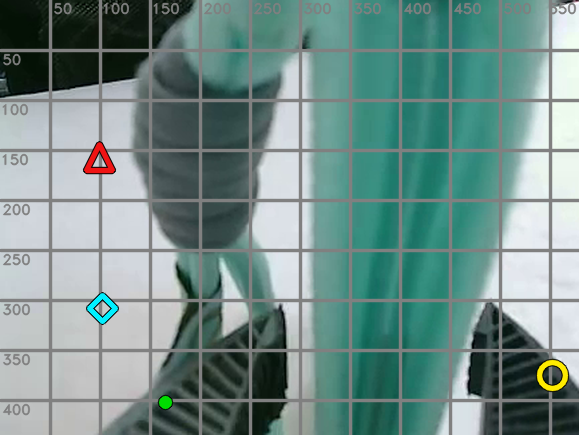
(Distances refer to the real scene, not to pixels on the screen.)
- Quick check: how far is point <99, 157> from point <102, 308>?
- 128 mm.
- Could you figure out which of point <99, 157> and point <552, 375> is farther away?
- Point <99, 157>.
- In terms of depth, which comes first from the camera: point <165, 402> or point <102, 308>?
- Point <165, 402>.
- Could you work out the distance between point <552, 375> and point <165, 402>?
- 64 mm.
